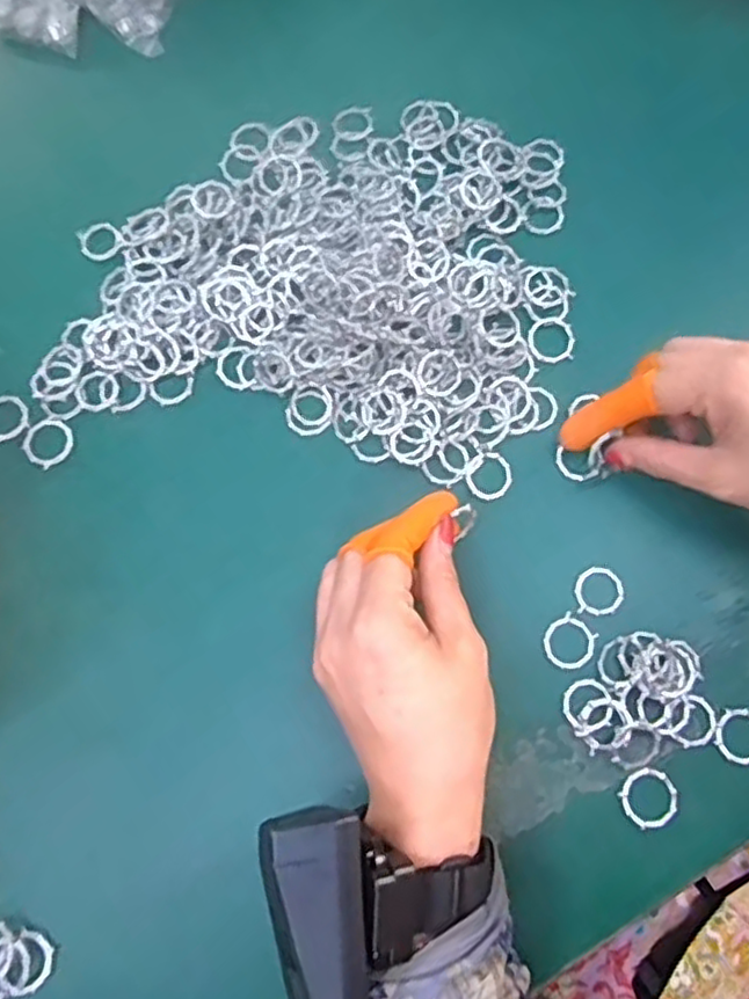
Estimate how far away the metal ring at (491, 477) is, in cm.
37.8
